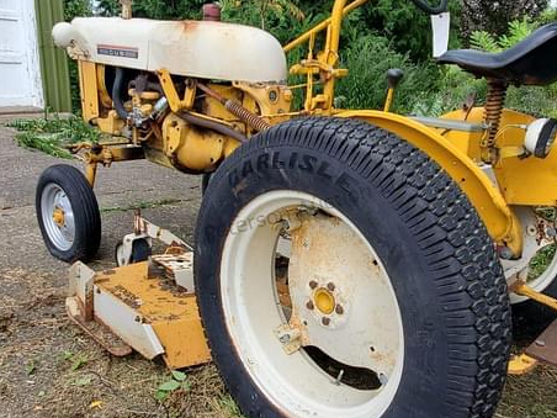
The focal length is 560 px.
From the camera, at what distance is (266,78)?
279 cm

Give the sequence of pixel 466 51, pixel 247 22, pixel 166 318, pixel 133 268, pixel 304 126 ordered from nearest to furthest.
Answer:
pixel 304 126
pixel 466 51
pixel 166 318
pixel 133 268
pixel 247 22

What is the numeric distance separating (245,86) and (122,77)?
0.90m

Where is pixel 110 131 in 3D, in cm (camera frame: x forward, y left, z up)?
(346, 102, 47)

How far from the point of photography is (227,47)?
2.72m

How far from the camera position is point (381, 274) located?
1.54 metres

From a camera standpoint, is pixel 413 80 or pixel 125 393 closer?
pixel 125 393

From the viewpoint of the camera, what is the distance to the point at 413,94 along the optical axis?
6.38 meters

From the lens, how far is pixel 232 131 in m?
2.75

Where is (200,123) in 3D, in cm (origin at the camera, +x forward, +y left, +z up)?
(284, 39, 43)

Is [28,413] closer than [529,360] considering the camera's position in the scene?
No

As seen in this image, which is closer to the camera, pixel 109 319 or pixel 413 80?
pixel 109 319

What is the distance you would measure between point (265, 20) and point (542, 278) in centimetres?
495

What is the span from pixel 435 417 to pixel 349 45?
6.19 metres

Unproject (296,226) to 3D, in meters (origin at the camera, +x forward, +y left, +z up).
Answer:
(1.71, -0.06, -0.05)

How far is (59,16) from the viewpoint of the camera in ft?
27.1

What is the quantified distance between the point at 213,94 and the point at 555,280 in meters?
1.78

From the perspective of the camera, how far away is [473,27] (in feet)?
41.0

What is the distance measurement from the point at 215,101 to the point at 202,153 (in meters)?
0.28

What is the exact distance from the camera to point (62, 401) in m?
1.95

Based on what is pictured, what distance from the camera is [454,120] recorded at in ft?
6.45

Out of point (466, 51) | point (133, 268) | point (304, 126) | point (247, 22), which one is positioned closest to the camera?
point (304, 126)

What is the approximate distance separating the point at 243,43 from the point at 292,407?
177 centimetres
